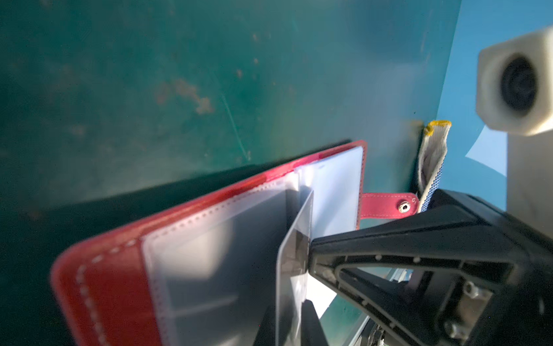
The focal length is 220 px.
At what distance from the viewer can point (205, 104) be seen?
6.4cm

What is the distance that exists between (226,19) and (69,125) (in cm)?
4.5

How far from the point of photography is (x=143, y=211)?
0.057 meters

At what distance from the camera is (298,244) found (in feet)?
0.316

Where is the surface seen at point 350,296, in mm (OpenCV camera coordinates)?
(38, 60, 111)

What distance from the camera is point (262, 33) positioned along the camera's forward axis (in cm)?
7.4

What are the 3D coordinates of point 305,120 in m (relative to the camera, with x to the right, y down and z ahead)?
(0.014, -0.023, 0.102)

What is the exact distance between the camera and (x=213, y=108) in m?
0.066

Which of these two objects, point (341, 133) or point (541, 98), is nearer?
point (541, 98)

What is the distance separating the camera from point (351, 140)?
14.6cm

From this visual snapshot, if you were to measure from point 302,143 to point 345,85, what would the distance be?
0.159 ft

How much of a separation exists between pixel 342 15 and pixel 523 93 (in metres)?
0.079

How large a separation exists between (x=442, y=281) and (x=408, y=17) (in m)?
0.201

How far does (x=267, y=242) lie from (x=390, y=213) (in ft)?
0.397

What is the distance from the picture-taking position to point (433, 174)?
1.127 feet

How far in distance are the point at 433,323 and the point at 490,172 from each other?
22.59 inches

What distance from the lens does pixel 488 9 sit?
0.452m

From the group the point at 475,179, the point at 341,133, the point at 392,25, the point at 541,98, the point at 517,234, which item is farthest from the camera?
the point at 475,179

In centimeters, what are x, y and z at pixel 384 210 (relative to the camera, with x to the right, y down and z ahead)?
(8.6, 2.8, 17.1)

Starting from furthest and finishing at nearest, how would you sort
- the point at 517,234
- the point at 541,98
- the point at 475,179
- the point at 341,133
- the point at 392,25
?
the point at 475,179 > the point at 392,25 > the point at 341,133 > the point at 517,234 > the point at 541,98

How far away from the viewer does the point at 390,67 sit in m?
0.178

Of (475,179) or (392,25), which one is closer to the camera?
(392,25)

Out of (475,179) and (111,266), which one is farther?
(475,179)
